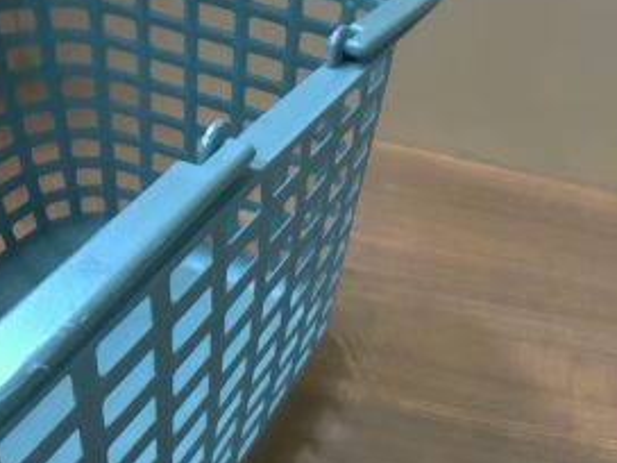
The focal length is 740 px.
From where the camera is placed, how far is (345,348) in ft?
1.826

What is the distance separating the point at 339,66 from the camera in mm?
292

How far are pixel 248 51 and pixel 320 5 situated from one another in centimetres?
5.5

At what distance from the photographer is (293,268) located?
365 millimetres

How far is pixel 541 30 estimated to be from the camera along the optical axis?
0.714m

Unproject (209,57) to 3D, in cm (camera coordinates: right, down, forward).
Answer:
(-6.3, -11.5, 52.5)

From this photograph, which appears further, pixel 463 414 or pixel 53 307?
pixel 463 414

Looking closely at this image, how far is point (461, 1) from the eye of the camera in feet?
2.375

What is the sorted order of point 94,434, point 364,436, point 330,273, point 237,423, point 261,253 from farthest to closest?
point 364,436
point 330,273
point 237,423
point 261,253
point 94,434

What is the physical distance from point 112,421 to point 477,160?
63.5 centimetres

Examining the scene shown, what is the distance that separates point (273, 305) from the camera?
1.157 ft

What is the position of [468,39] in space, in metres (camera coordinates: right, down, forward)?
(0.161, -0.192, 0.742)

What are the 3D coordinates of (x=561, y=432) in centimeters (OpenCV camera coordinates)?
(17.9, 14.3, 49.5)

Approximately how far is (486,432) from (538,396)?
0.059 meters

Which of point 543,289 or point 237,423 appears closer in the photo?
point 237,423

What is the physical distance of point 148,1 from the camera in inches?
19.89

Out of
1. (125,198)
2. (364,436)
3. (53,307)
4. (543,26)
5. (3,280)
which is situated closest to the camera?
(53,307)

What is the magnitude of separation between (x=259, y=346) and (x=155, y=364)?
0.362 ft

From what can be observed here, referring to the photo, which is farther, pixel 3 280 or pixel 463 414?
pixel 3 280

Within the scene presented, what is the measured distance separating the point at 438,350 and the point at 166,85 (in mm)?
271

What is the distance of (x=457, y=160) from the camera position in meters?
0.803

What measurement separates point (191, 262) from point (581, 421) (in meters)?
0.363

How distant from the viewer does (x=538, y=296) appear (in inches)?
24.35
